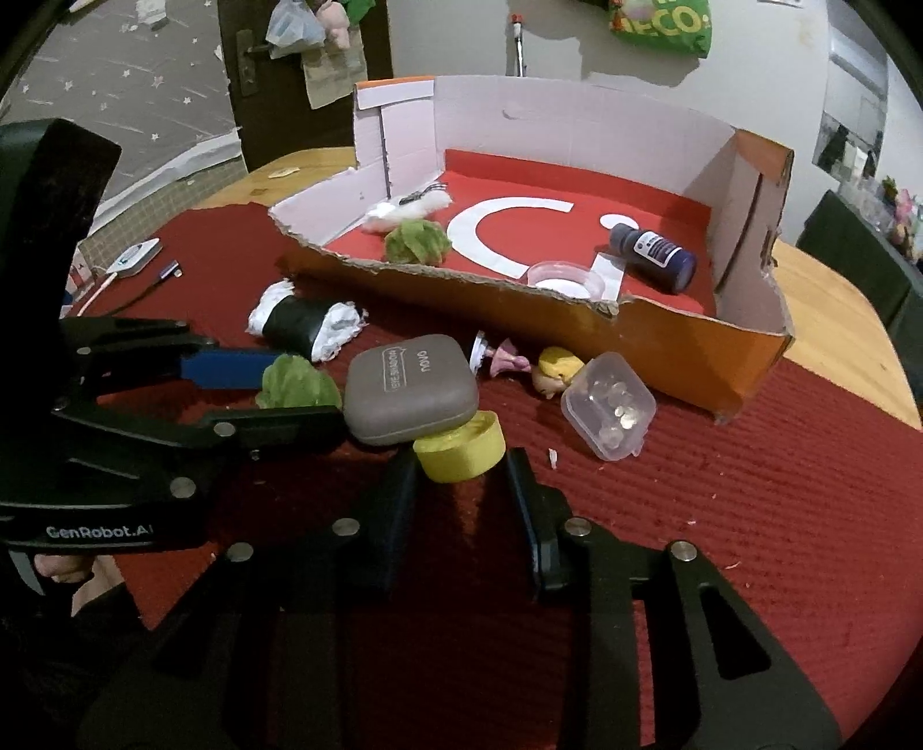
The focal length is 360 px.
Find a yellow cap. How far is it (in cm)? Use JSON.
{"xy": [462, 447], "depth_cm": 10.7}
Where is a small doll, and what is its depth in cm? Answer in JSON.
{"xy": [534, 362], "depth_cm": 14.4}
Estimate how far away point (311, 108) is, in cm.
97.8
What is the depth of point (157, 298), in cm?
22.9
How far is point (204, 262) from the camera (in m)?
0.258
